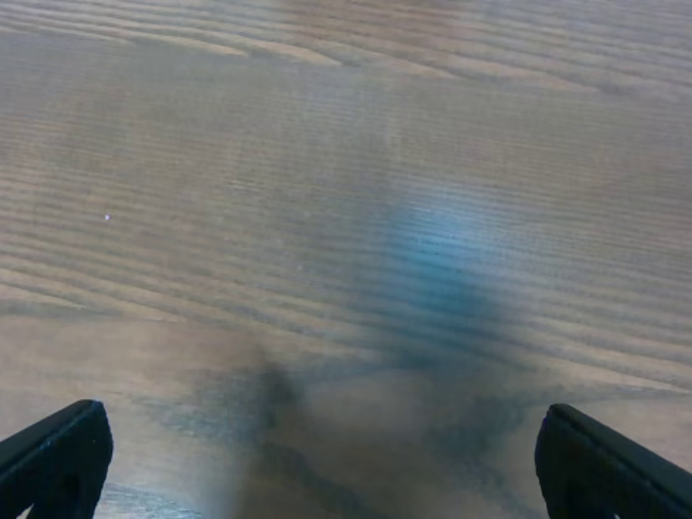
Is the surface at column 238, row 473 or is the surface at column 231, row 120 the farther one from the camera? Answer in JSON.
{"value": "surface at column 231, row 120"}
Say which is nearer to the lens: the surface at column 330, row 353 or the surface at column 417, row 42. Answer in JSON.
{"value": "surface at column 330, row 353"}
I need the depth offset of the surface at column 374, row 218 relative to the surface at column 0, row 446, please. [inches] Roughly is fine. Answer in JSON.
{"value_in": 7}
What's the distance from my viewpoint to the surface at column 665, row 375? [inches] Roughly is fine. Answer in JSON.
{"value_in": 8}
